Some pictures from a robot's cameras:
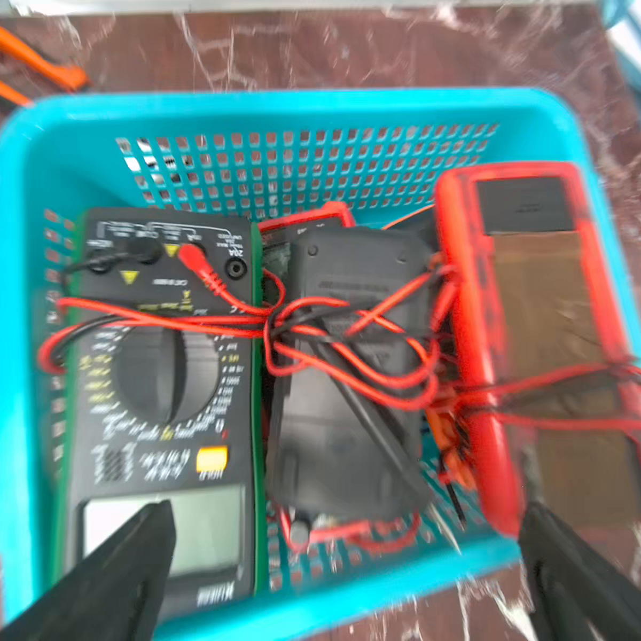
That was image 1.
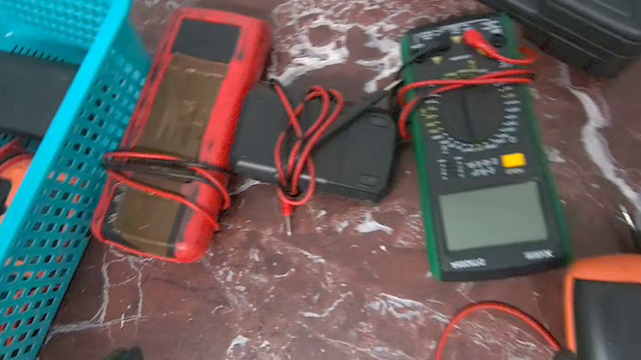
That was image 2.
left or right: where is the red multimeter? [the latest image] left
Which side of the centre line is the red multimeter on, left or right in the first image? right
